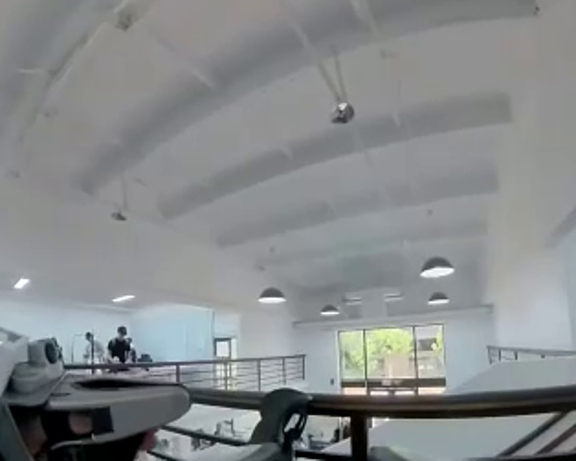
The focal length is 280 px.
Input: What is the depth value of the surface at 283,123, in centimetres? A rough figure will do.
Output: 335 cm
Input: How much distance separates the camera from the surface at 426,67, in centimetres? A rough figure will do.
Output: 245 cm
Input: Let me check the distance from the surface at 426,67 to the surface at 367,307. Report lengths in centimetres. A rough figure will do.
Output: 464 cm
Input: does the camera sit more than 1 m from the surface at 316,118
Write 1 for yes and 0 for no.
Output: 1
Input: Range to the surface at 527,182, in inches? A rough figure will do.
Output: 99 in
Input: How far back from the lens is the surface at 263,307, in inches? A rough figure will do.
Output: 230 in
